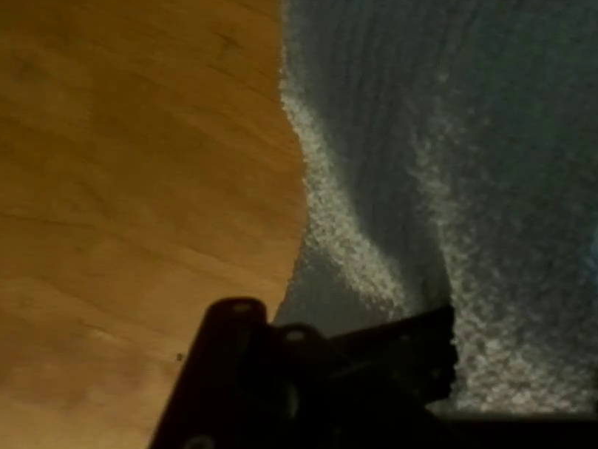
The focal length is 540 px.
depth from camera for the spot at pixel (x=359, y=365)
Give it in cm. 10.3
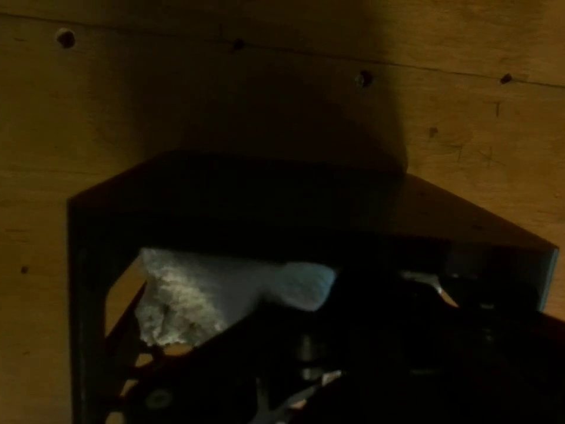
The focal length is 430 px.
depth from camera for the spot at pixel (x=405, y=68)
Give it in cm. 23.2
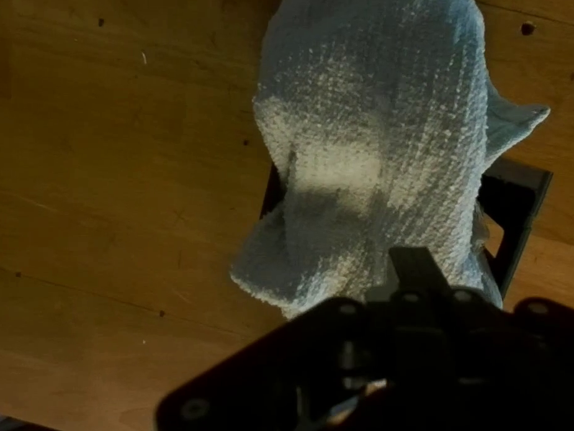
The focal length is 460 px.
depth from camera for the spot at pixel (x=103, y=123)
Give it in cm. 38.5
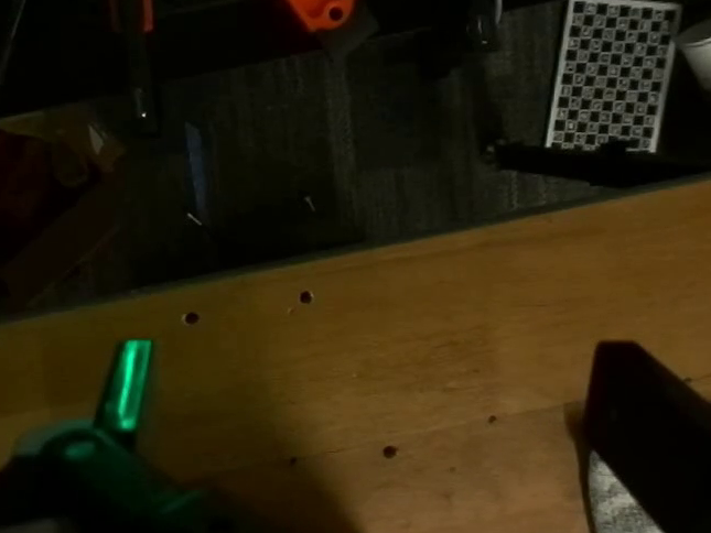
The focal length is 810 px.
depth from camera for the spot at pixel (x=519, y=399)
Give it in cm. 61.0
